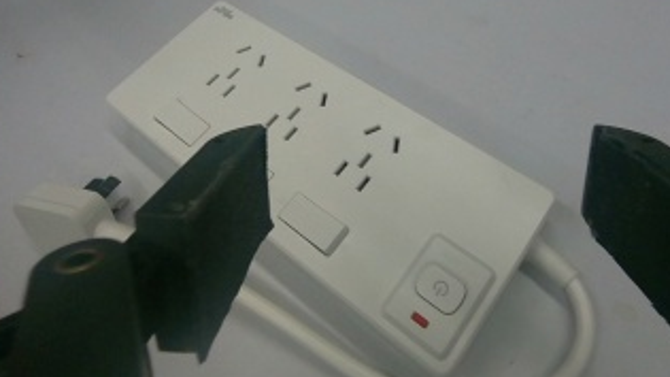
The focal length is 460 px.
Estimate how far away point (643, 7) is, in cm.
26.8
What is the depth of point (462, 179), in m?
0.198
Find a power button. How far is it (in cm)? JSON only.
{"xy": [439, 286], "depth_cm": 17.5}
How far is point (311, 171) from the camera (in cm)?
20.7
